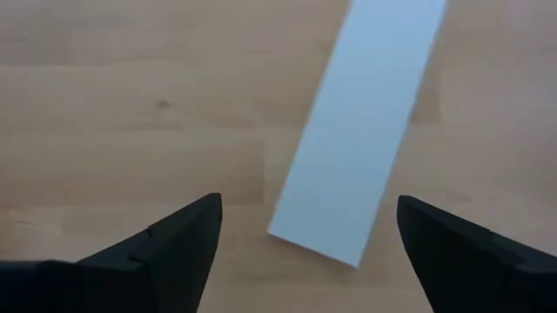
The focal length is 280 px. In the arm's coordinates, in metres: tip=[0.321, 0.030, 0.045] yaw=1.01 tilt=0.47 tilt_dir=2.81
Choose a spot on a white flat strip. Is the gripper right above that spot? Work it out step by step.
White flat strip: at (365, 130)
Spot straight below the gripper: (308, 198)
Offset right in the image ≈ 0.034 m
Offset up in the image ≈ 0.039 m
Image right, in the arm's axes = (cos(yaw), sin(yaw)) = (cos(1.01), sin(1.01)) = (0.532, 0.847)
Image up, in the arm's axes = (-sin(yaw), cos(yaw)) = (-0.847, 0.532)
Move = offset right × image right + offset up × image up = 0.034 × (0.532, 0.847) + 0.039 × (-0.847, 0.532) = (-0.015, 0.050) m
Goal = tip + move = (0.321, 0.030) + (-0.015, 0.050) = (0.306, 0.080) m
Distance to move = √((-0.015)² + 0.050²) = 0.052 m
Lined up (within 0.02 m)? 0.052 ≥ 0.02, so no
